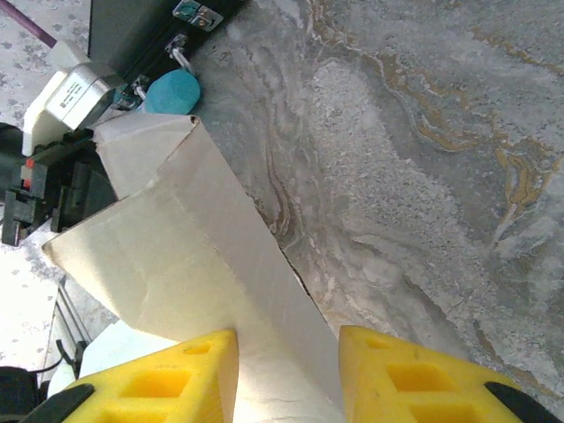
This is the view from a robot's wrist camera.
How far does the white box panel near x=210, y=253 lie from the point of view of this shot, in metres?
About 0.082 metres
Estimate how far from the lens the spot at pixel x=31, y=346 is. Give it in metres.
About 0.750 metres
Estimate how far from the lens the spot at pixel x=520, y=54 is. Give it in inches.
About 6.5 inches
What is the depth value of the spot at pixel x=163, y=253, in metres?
About 0.082 metres
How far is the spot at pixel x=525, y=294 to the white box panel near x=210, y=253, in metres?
About 0.144 metres
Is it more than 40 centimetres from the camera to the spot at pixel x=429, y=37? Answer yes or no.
No
